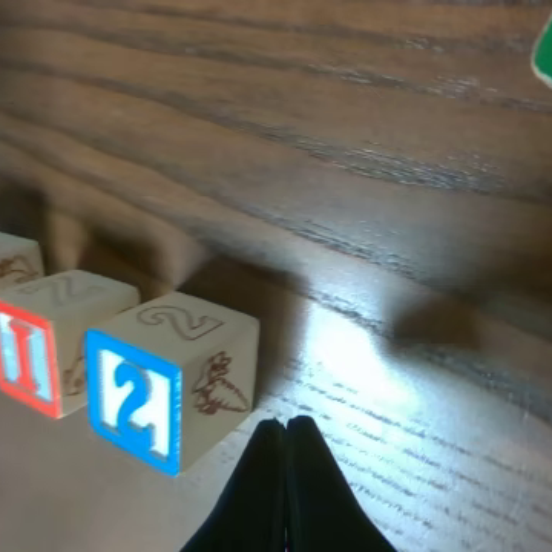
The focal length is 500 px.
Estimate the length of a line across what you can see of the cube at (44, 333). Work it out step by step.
True size ≈ 4.0 cm
Endpoints: (12, 396), (78, 270)
Size in pixels = √((78 − 12)² + (396 − 270)²) = 142 px
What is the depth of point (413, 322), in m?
0.105
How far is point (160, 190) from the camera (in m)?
0.133
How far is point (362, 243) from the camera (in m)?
0.107
